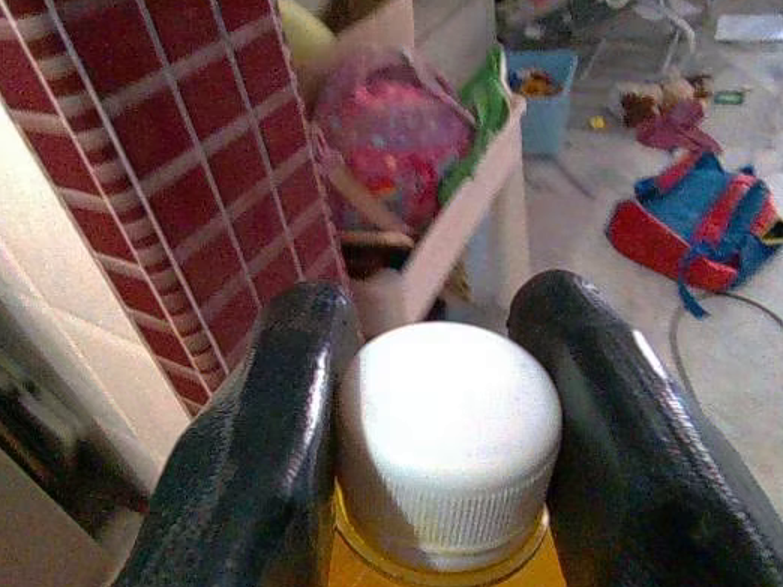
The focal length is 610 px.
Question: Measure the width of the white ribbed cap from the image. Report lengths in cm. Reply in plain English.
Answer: roughly 2.5 centimeters

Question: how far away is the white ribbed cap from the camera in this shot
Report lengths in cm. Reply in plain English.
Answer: That's 7.0 centimeters.

